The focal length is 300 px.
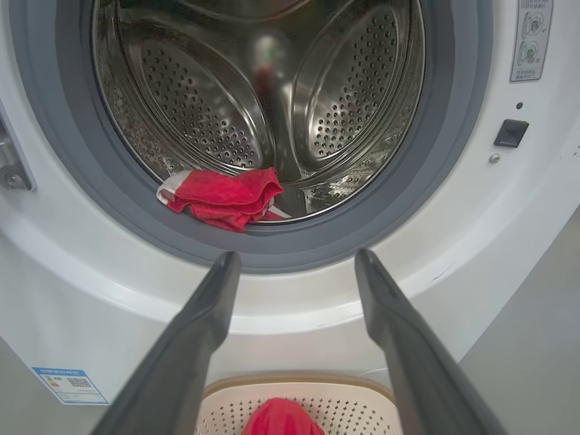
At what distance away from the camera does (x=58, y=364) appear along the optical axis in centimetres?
35.6

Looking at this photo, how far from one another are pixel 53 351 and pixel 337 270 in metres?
0.35

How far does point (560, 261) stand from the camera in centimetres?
92.5

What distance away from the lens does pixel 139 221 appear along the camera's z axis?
28.7cm

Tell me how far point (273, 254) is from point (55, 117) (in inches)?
8.74

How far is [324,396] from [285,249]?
0.26m

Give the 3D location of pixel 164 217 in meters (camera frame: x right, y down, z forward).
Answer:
(-0.127, 0.000, 0.301)

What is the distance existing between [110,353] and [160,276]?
0.435 ft

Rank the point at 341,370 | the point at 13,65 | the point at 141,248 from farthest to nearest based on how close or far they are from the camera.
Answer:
the point at 341,370 > the point at 141,248 > the point at 13,65

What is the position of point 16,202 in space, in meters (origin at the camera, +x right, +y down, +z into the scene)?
(-0.237, -0.014, 0.252)

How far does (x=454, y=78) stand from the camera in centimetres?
22.2

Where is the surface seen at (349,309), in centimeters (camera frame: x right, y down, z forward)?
(7.3, 11.2, 34.9)

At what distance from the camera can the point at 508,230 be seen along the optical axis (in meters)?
0.27

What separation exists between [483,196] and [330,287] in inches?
7.24

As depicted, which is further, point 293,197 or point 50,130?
point 293,197

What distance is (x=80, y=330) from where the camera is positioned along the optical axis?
323 mm

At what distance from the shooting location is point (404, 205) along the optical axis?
28.3 cm

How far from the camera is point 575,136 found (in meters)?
0.21

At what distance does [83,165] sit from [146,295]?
15.0 cm

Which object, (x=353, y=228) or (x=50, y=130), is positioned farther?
(x=353, y=228)

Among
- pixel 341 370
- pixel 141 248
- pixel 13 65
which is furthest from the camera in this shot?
pixel 341 370

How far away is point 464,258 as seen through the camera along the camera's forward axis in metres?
0.29

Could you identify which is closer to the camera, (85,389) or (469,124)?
(469,124)
